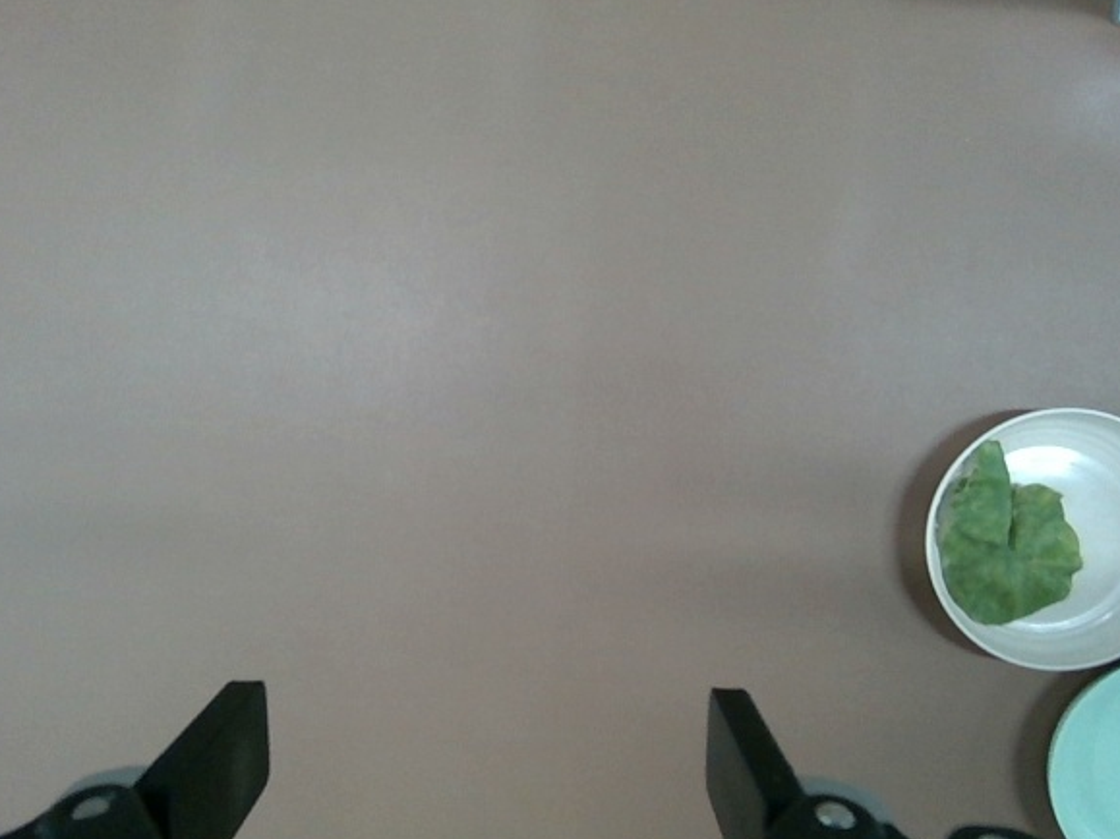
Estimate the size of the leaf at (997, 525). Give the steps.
Physical size: about 12.9 cm
Edge pixels: (971, 458), (1031, 613)
Size in pixels = sqrt((1031 - 971)^2 + (613 - 458)^2) = 166 px
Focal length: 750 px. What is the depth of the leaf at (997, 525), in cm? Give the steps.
Distance from the camera = focal length * physical size / size in pixels = 750 * 12.9 / 166 = 58.3 cm
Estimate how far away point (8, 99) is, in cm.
60.3
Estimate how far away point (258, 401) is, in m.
0.609
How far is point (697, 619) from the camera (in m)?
0.600
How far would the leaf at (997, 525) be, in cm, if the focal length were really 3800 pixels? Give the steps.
Distance from the camera = focal length * physical size / size in pixels = 3800 * 12.9 / 166 = 295.3 cm
